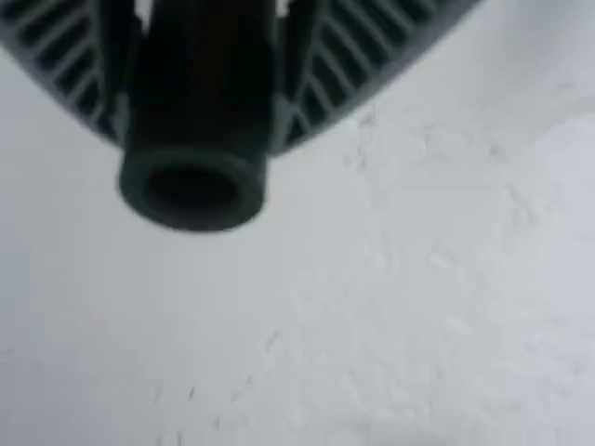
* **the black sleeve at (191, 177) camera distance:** 76 mm
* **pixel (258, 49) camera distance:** 71 mm
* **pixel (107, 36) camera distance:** 63 mm
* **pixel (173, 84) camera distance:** 67 mm
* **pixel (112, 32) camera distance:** 63 mm
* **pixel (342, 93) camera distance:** 69 mm
